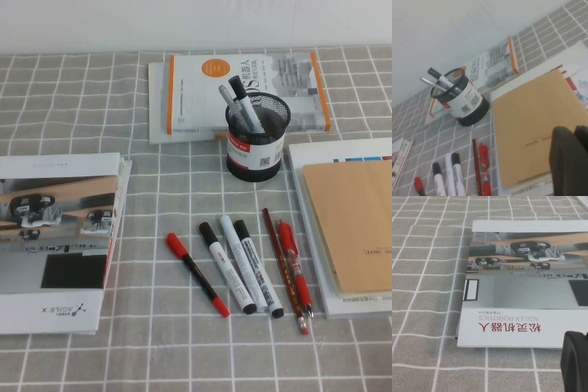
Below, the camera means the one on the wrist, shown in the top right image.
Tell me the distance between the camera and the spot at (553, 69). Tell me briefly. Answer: I'd say 478 mm.
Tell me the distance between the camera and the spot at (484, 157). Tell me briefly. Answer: I'd say 419 mm.
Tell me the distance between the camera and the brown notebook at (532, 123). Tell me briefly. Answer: I'd say 384 mm.
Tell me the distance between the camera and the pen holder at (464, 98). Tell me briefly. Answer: I'd say 493 mm.
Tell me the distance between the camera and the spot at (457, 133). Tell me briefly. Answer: I'd say 532 mm.
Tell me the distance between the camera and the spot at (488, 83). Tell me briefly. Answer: I'd say 578 mm.
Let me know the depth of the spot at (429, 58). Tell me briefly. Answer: About 808 mm from the camera.
